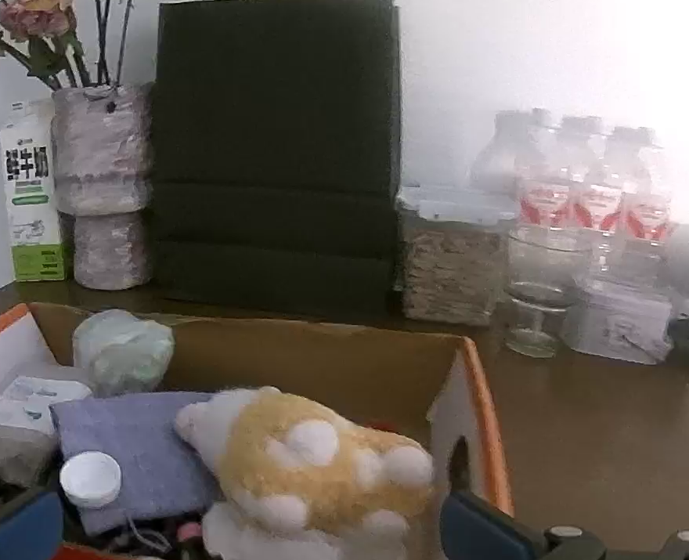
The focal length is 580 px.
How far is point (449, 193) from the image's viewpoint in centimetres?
60.9

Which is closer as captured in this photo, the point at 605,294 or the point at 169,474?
the point at 169,474

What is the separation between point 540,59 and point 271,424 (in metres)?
0.542

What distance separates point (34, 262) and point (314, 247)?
1.222ft

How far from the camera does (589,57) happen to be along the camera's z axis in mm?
588

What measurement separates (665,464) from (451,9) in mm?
503

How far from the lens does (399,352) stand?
0.389 m

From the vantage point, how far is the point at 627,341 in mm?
533

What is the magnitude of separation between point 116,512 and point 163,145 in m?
0.432

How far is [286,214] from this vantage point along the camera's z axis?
0.583 meters

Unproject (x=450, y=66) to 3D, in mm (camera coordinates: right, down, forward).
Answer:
(125, -242, 623)

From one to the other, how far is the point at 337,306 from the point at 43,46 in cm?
45.3

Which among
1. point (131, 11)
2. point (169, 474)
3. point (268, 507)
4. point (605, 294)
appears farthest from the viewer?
point (131, 11)

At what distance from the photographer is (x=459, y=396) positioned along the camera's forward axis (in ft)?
1.133

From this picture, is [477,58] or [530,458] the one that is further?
[477,58]

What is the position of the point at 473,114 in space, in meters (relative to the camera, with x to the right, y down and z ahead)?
(0.150, -0.189, 0.638)

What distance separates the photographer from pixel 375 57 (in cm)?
52.0

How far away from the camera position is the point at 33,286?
26.13 inches

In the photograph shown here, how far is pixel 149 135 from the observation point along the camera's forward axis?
0.628 metres

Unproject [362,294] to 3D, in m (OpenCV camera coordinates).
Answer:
(0.019, 0.014, 0.590)

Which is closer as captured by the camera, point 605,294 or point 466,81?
point 605,294

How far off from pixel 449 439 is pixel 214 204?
0.369 meters

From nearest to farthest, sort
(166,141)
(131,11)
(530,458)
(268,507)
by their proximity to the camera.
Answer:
1. (268,507)
2. (530,458)
3. (166,141)
4. (131,11)
